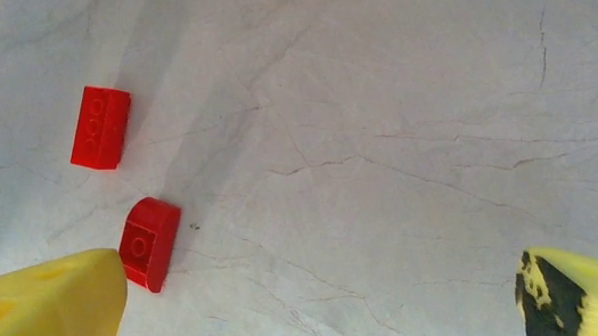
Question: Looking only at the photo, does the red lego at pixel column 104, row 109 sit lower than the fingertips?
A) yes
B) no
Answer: B

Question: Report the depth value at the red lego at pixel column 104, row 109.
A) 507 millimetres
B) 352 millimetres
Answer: B

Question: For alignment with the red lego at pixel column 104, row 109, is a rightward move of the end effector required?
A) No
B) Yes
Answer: A

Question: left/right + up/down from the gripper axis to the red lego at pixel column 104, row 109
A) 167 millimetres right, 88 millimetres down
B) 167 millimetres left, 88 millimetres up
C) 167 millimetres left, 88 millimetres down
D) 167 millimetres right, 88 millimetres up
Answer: C

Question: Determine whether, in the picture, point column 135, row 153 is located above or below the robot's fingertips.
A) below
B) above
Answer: B

